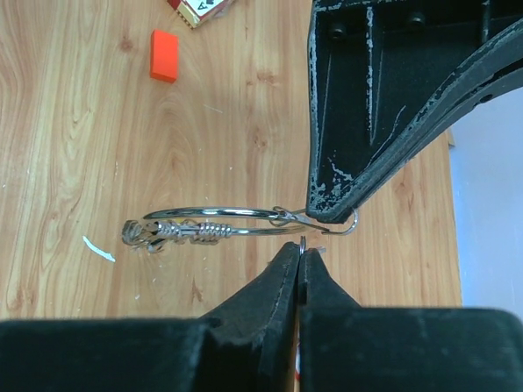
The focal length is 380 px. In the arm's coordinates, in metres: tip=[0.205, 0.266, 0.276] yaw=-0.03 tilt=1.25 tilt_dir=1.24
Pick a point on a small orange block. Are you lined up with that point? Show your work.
Small orange block: pixel (162, 72)
Spot straight below the gripper: (121, 284)
Offset right in the picture ≈ 0.009 m
Offset up in the picture ≈ 0.216 m
Picture right, in the arm's axes = (cos(yaw), sin(yaw)) = (cos(-0.03), sin(-0.03)) = (1.000, -0.030)
Picture up, in the arm's axes = (-sin(yaw), cos(yaw)) = (0.030, 1.000)
Move = offset right × picture right + offset up × picture up = 0.009 × (1.000, -0.030) + 0.216 × (0.030, 1.000) = (0.015, 0.216) m
Goal = tip + move = (0.205, 0.266) + (0.015, 0.216) = (0.220, 0.482) m
Length of the move = √(0.015² + 0.216²) = 0.217 m
Lined up (within 0.02 m)? 0.217 ≥ 0.02, so no
